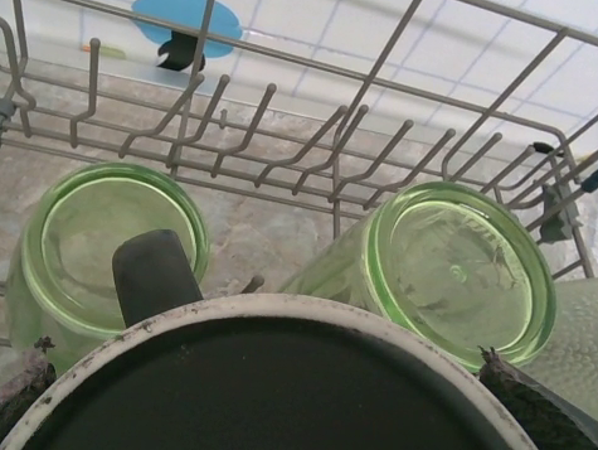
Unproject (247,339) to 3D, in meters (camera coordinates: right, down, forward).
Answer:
(-0.008, 0.018, 0.076)

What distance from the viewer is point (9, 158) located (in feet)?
1.02

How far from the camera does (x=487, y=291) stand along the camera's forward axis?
151 millimetres

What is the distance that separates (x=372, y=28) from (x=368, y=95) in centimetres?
6.8

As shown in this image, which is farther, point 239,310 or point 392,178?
point 392,178

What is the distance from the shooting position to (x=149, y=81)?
1.380 feet

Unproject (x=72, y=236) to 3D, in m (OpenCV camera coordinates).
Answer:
(-0.076, 0.004, 0.161)

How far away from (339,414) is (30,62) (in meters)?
0.39

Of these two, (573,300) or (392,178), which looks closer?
(573,300)

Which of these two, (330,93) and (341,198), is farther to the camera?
(330,93)

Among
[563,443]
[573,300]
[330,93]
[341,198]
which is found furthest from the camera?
[330,93]

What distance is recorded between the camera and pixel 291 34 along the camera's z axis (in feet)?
1.35

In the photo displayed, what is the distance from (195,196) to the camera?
1.130 ft

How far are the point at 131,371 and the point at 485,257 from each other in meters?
0.12

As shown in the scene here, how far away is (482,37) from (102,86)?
315mm

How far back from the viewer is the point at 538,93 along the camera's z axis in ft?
1.57

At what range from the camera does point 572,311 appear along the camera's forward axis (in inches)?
8.14

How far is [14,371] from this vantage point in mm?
251

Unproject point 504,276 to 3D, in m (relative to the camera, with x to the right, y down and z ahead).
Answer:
(0.062, 0.016, 0.155)

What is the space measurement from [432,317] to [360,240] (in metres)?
0.03

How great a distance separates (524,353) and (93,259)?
13.8 cm

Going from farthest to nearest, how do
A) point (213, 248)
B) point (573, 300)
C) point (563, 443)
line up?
1. point (213, 248)
2. point (573, 300)
3. point (563, 443)

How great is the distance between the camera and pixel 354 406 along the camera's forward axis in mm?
74
